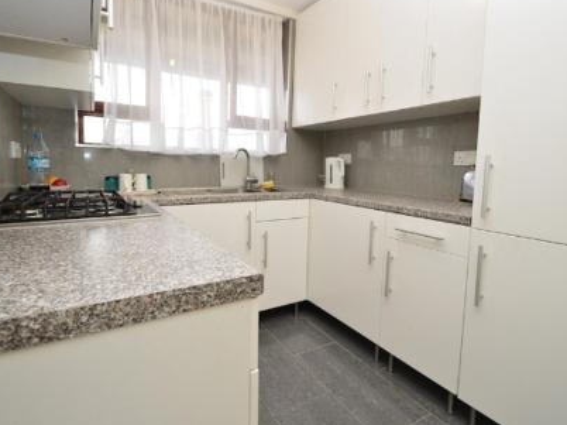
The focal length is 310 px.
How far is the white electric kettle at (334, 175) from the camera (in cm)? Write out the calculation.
Endpoints: (335, 156), (334, 189)
Physical size: about 25.8 cm
Size in pixels = sqrt((335 - 334)^2 + (189 - 156)^2) = 33 px
Distance = focal length * physical size / size in pixels = 310 * 25.8 / 33 = 242.4 cm
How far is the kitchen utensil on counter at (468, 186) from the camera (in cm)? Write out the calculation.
Endpoints: (469, 170), (466, 201)
Physical size: about 16.6 cm
Size in pixels = sqrt((469 - 466)^2 + (201 - 170)^2) = 31 px
Distance = focal length * physical size / size in pixels = 310 * 16.6 / 31 = 166.0 cm
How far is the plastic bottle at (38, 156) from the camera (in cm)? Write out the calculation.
Endpoints: (38, 129), (38, 183)
Physical size: about 32.0 cm
Size in pixels = 183 - 129 = 54 px
Distance = focal length * physical size / size in pixels = 310 * 32.0 / 54 = 183.7 cm
